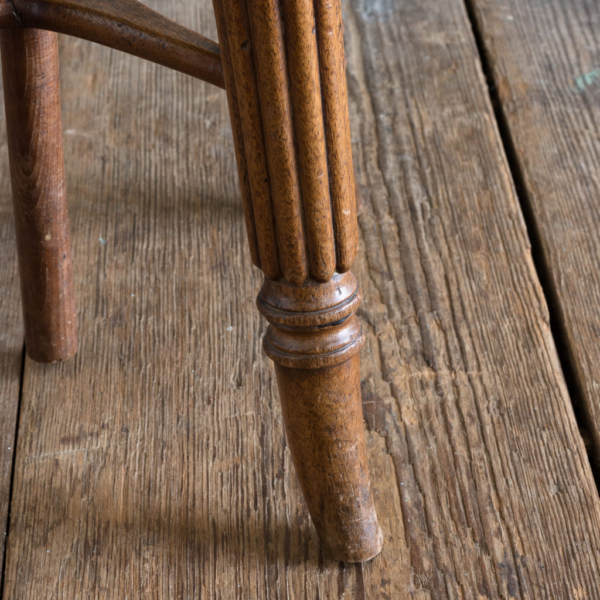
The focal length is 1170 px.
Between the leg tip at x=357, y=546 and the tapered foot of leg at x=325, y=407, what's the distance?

About 8.1 centimetres.

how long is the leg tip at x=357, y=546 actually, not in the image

About 2.6 centimetres.

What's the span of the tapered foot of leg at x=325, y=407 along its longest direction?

About 12.0 centimetres.

